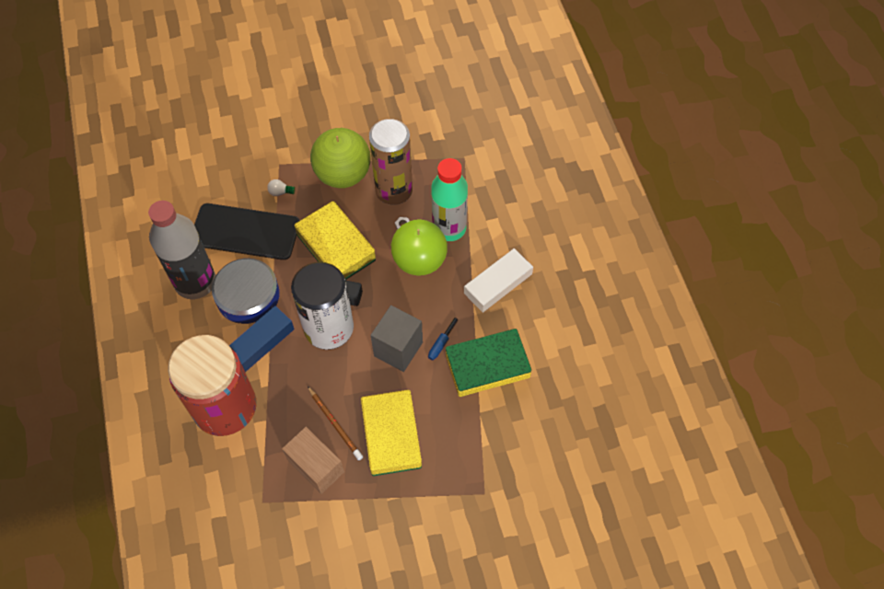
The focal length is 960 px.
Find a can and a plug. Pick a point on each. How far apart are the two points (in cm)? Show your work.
Can: pixel (391, 161), depth ≈ 125.5 cm
Plug: pixel (441, 341), depth ≈ 123.9 cm
Gap in the image plane ≈ 24.5 cm
Depth gap = 125.5 - 123.9 = 1.6 cm
Distance = √(gap in the image plane² + depth gap²) = √(24.5² + 1.6²) = 24.6 cm
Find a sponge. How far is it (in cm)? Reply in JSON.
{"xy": [335, 240], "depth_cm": 129.1}
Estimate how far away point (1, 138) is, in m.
2.451
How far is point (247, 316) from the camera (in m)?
1.242
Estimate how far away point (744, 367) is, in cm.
214.8
